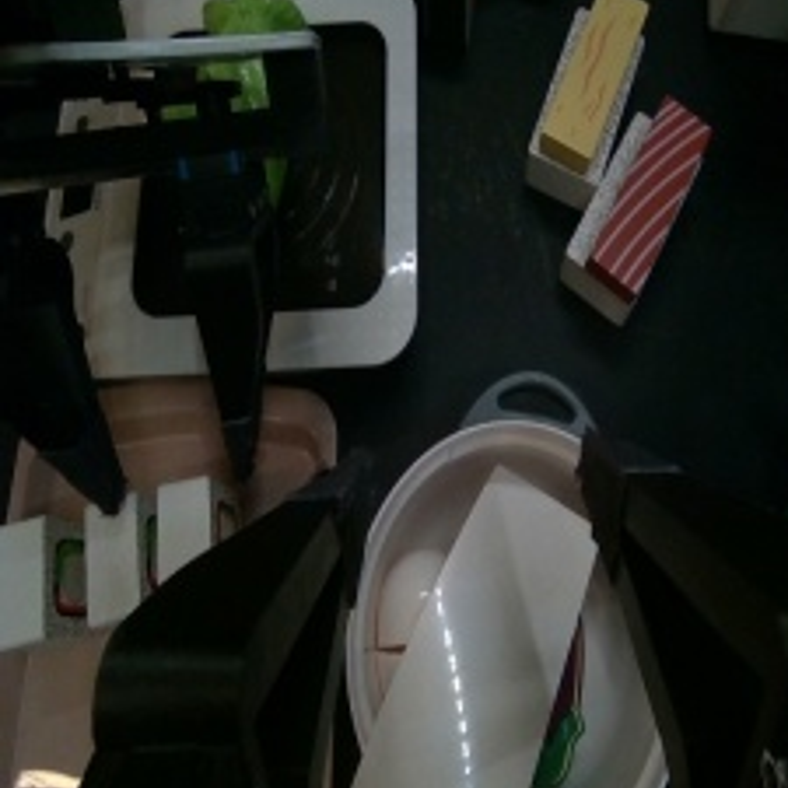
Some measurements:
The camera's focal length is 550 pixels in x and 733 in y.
After exchanging the two side halves of this picture, would the right half contain the yellow slab located at 576,124? -> no
Sorting detections by x descending, would the yellow slab located at 576,124 come after or before an object sitting exactly at the image centre? -> before
Trimming the image from the top edge downward, which of the red-and-white striped slab located at 628,250 or the yellow slab located at 576,124 stays visible longer? -> the red-and-white striped slab
